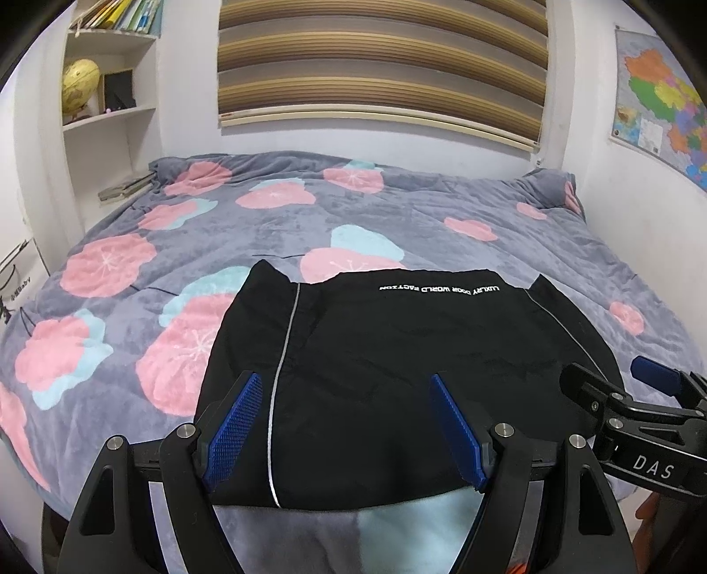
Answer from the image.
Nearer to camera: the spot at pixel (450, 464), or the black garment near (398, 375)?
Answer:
the spot at pixel (450, 464)
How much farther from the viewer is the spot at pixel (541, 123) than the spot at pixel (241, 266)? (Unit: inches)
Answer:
12.7 in
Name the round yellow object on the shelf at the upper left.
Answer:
A globe
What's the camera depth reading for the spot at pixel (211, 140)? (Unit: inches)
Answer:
34.9 in
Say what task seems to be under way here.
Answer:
Folding a piece of clothing
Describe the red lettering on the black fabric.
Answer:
The lettering is white, not red
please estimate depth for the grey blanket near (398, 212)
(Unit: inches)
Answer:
28.6 in
